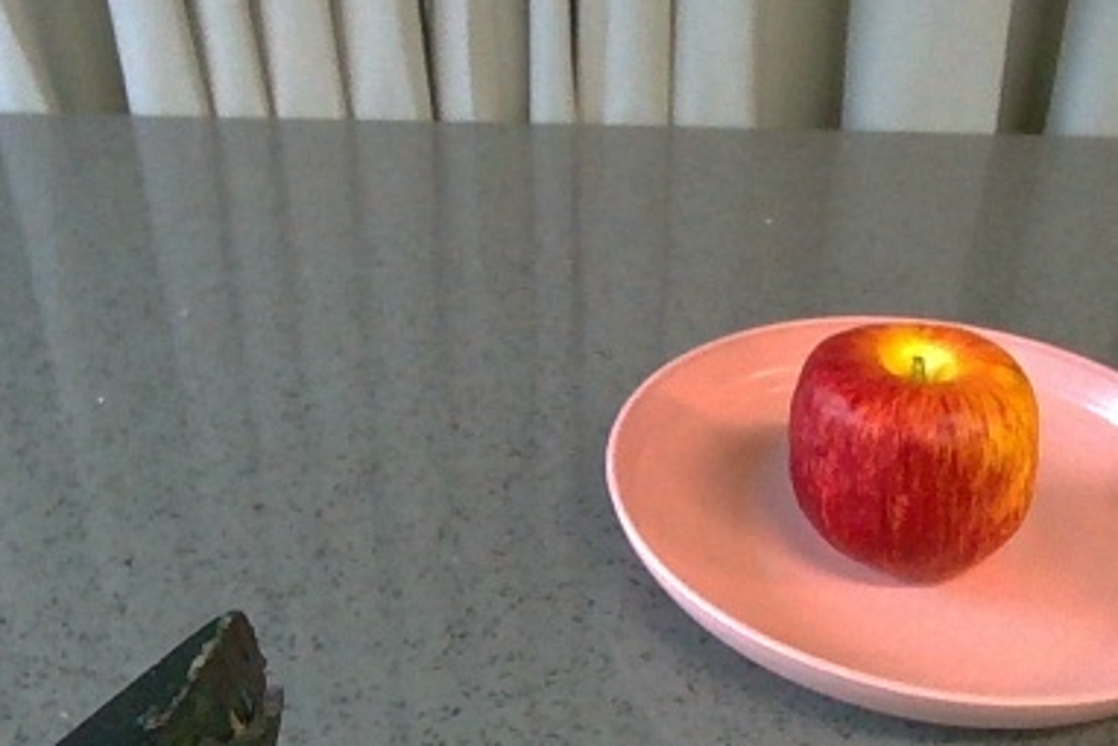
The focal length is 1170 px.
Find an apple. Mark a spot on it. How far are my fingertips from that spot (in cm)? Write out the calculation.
Where the fingertips would meet: pixel (731, 629), depth ≈ 10.2 cm
Apple: pixel (911, 431), depth ≈ 30.2 cm
Forward = object depth − fingertip depth = 30.2 − 10.2 = 20.0 cm
Right of the fingertips ≈ 6.4 cm
Down from the fingertips ≈ -0.9 cm
Distance = √(forward² + right² + down²) = √(20.0² + 6.4² + (-0.9)²) = 21.0 cm
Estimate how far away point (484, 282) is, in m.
0.526
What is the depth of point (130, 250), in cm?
55.2
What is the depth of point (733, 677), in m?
0.308
